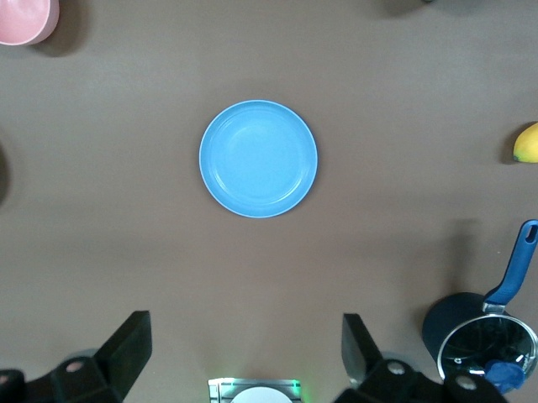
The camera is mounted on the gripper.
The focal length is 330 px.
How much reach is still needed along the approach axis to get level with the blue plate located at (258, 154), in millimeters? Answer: approx. 409 millimeters
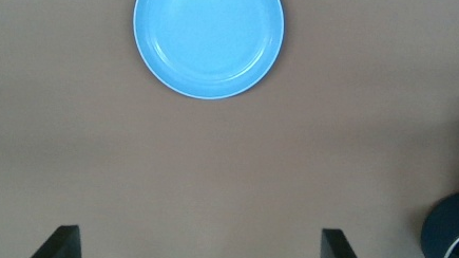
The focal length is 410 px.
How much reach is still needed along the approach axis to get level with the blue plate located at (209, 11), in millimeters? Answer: approx. 402 millimeters
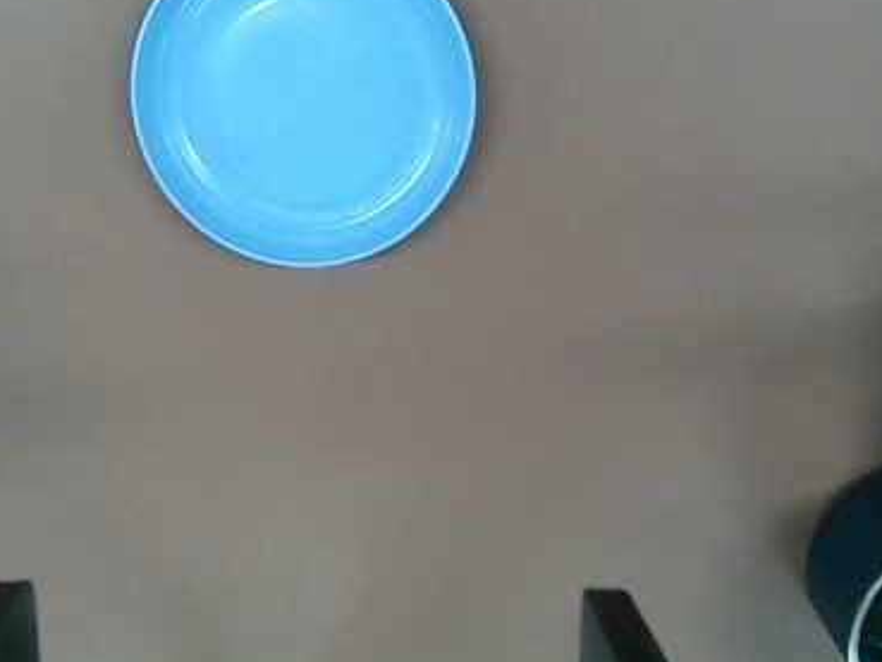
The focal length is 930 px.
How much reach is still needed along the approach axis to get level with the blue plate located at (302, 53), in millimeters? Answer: approx. 395 millimeters
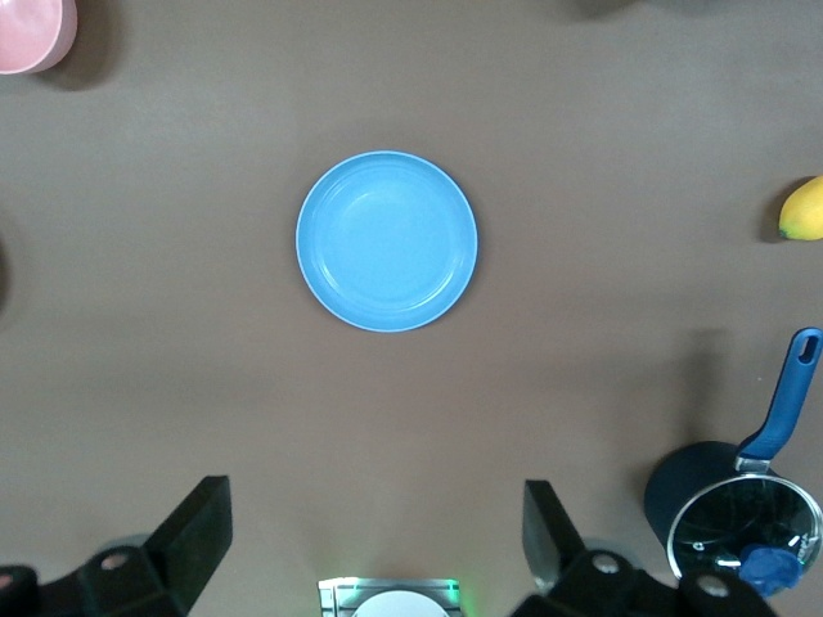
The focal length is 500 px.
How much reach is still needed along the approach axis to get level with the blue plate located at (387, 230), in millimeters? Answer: approx. 408 millimeters
